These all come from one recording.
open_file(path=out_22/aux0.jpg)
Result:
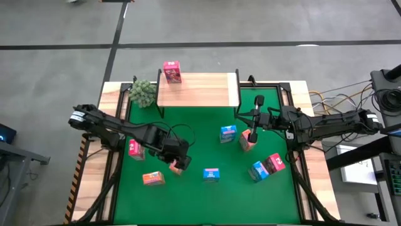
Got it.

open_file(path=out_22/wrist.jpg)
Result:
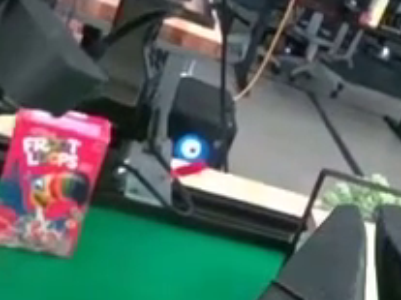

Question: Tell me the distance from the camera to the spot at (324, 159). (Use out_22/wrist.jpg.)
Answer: The spot at (324, 159) is at a depth of 3.50 m.

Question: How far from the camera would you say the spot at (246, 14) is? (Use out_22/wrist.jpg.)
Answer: The distance between the camera and the spot at (246, 14) comes out to 4.57 m.

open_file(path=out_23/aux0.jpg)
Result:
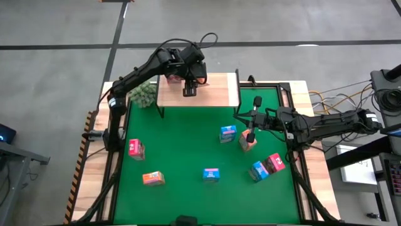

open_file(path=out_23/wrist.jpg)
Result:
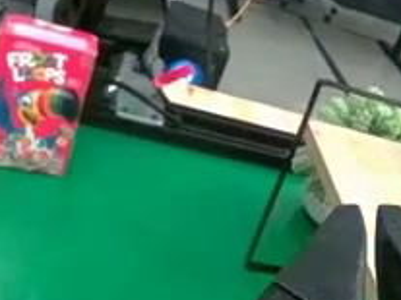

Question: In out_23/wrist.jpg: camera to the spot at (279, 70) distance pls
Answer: The camera is separated from the spot at (279, 70) by 3.47 m.

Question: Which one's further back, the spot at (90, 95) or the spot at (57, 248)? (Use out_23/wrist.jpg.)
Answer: Measured from the camera, the farther of the spot at (90, 95) and the spot at (57, 248) is the spot at (90, 95).

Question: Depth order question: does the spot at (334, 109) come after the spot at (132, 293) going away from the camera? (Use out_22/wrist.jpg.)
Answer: yes

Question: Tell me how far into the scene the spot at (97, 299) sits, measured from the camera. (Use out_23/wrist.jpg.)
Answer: In camera coordinates, the spot at (97, 299) has a depth of 0.47 m.

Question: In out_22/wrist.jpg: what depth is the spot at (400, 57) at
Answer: The spot at (400, 57) sits 4.61 m from the camera.

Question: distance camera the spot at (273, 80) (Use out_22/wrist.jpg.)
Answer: The distance from the camera to the spot at (273, 80) is 4.77 m.

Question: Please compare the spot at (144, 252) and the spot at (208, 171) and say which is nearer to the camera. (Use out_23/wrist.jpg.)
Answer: Of the spot at (144, 252) and the spot at (208, 171), the lower depth value goes to the spot at (144, 252).

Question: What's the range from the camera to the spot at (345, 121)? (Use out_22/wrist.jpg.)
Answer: The spot at (345, 121) appears at a camera distance of 4.41 m.

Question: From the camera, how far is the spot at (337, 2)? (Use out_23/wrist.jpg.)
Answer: The depth of the spot at (337, 2) is 4.59 m.

